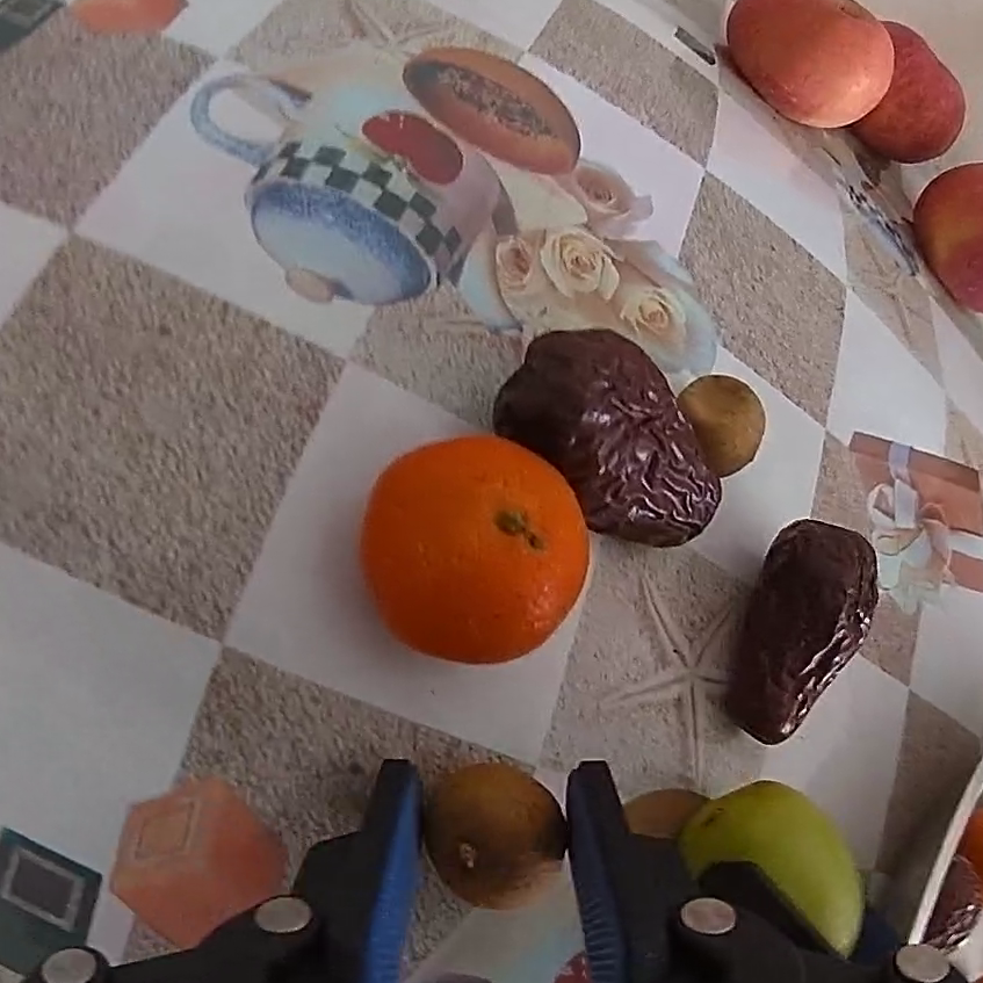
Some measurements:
Suppose the green fruit at (x=766, y=826) is dragged straight away from the small brown round fruit at (x=496, y=837). Which way does it move in the camera's view, left or right? Answer: right
If this photo were flipped left-to-right, would the green fruit at (x=766, y=826) be to the left or right of the wrinkled brown date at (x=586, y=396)? Answer: left
Which of the orange at (x=476, y=537) or the green fruit at (x=766, y=826) would a wiper moving downward from the image's top border reach sooner? Answer: the orange
